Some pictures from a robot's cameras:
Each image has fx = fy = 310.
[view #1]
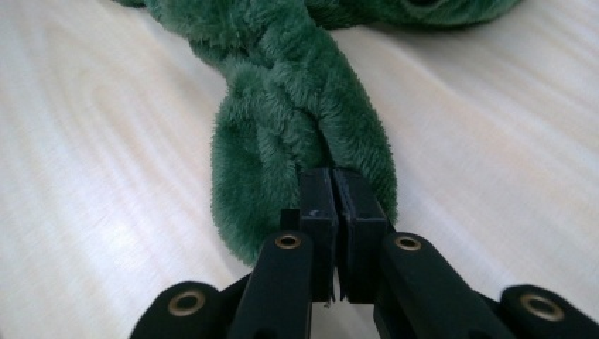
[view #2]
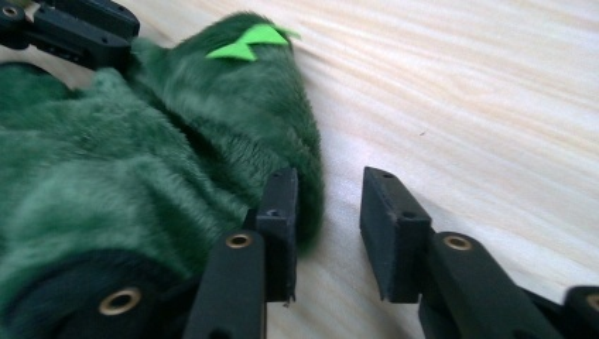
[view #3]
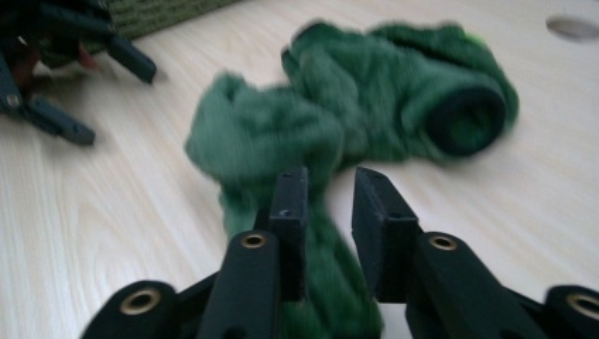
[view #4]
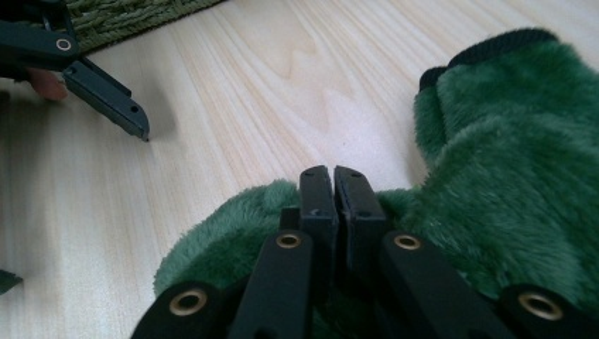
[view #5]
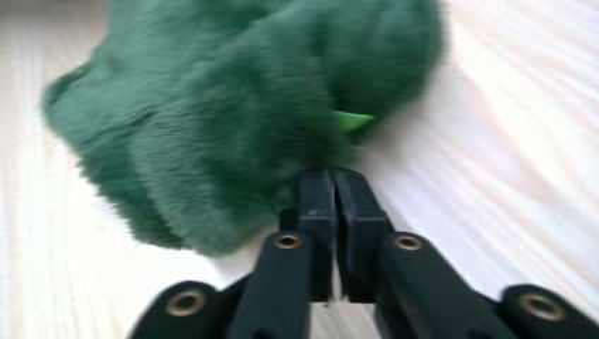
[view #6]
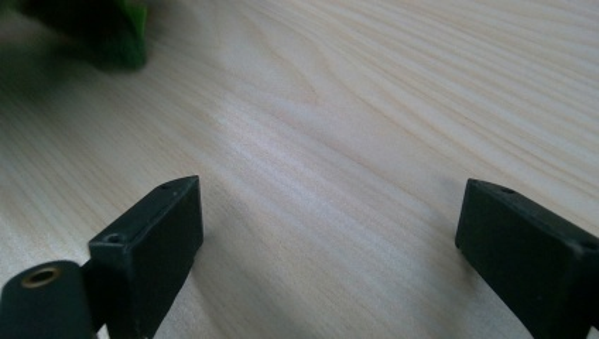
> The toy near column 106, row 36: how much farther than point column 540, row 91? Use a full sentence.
Taking point column 540, row 91 as the reference, the toy near column 106, row 36 is farther away by 21 mm.
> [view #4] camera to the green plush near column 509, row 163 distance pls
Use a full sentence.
The green plush near column 509, row 163 is at a depth of 86 mm.
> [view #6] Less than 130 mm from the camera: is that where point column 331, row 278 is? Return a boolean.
true
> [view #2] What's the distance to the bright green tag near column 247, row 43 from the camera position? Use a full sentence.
The bright green tag near column 247, row 43 lies at roughly 132 mm from the camera.
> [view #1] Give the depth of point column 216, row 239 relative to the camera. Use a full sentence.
From where the picture was taken, point column 216, row 239 is about 115 mm away.
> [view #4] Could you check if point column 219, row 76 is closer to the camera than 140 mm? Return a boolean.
false
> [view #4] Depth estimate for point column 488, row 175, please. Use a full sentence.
In camera coordinates, point column 488, row 175 has a depth of 87 mm.
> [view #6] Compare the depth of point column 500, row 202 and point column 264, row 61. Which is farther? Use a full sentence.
Seen from the camera, of point column 500, row 202 and point column 264, row 61 the further one is point column 264, row 61.
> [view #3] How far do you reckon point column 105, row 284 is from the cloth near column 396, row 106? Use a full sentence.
The segment joining point column 105, row 284 and the cloth near column 396, row 106 has a length of 200 mm.
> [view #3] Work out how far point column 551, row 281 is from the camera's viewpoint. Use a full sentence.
The range from the camera to point column 551, row 281 is 158 mm.
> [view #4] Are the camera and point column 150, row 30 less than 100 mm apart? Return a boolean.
false
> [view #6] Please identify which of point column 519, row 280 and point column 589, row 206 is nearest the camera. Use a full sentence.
Of point column 519, row 280 and point column 589, row 206, nearest the camera position is point column 519, row 280.
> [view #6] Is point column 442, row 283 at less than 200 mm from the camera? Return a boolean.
true
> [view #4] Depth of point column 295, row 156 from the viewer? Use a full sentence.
From the lens, point column 295, row 156 is about 143 mm away.
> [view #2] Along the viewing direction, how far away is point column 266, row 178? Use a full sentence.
The estimated depth of point column 266, row 178 from the camera is 98 mm.
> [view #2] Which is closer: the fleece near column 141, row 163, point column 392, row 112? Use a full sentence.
Comparing the fleece near column 141, row 163 with point column 392, row 112, the nearer to the camera is the fleece near column 141, row 163.
